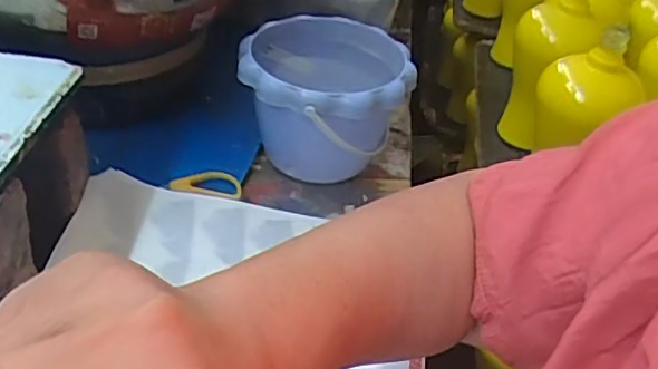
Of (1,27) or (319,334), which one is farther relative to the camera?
(1,27)

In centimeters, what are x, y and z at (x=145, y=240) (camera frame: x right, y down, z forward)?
(-15.0, 4.6, 53.6)

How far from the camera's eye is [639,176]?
0.255 metres

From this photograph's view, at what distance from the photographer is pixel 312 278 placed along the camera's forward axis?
27.3 centimetres

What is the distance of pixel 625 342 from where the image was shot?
279mm

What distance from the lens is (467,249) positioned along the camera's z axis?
340mm

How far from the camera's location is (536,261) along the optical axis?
1.019 feet

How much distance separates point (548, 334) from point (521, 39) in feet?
1.830

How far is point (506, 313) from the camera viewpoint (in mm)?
329

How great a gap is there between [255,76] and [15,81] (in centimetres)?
18.8

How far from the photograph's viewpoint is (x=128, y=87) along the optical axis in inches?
24.35

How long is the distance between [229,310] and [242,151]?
1.426ft

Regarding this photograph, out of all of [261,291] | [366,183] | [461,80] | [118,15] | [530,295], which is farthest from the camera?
[461,80]

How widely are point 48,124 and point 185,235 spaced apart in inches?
6.17

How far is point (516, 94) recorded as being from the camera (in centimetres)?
84.4

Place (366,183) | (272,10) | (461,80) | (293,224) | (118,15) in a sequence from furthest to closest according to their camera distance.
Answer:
1. (461,80)
2. (272,10)
3. (366,183)
4. (293,224)
5. (118,15)

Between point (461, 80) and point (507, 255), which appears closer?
point (507, 255)

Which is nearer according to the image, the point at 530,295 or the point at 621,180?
the point at 621,180

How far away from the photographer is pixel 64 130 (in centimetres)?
45.9

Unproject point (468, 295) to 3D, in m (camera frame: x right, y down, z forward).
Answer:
(0.073, 0.058, 0.345)

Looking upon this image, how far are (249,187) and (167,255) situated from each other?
0.358ft

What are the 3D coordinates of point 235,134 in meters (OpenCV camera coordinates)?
(-0.093, -0.050, 0.659)

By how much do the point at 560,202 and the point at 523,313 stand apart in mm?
61
